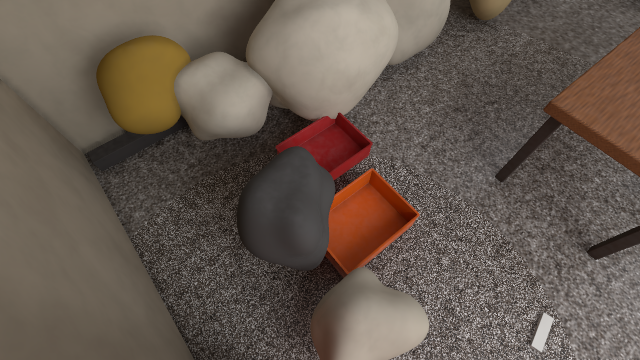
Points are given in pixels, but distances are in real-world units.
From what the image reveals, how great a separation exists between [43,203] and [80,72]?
1.14 meters

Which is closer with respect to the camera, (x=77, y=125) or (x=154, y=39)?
(x=154, y=39)

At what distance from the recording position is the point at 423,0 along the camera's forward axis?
243.4 cm

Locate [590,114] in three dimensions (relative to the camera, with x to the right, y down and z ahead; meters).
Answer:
(1.397, -0.338, 1.702)

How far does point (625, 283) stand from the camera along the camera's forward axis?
6.781 feet

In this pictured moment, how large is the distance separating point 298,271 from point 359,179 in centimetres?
72.2

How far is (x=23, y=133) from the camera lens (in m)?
1.66

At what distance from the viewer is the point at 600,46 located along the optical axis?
3.15 metres

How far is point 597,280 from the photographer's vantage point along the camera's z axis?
2075mm

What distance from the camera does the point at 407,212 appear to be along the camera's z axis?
7.170 ft

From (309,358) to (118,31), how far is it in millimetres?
2300

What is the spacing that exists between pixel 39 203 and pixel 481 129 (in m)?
2.82

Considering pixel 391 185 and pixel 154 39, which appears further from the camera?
pixel 391 185

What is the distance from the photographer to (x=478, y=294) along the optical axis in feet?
6.66

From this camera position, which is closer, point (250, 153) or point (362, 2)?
point (362, 2)

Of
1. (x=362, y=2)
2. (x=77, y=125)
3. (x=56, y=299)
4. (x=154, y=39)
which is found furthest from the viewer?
(x=77, y=125)

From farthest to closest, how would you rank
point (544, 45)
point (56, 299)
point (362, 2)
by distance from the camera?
point (544, 45)
point (362, 2)
point (56, 299)

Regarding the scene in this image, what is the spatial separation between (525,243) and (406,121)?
4.018ft

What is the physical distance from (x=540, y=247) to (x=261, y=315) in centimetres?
185.6

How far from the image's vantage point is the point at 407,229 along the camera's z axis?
7.338 feet

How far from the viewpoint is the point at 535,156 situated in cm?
253.2

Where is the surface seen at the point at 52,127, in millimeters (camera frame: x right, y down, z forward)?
(-1788, -351, 2201)

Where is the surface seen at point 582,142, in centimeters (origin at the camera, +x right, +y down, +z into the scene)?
(207.0, -29.6, 259.8)
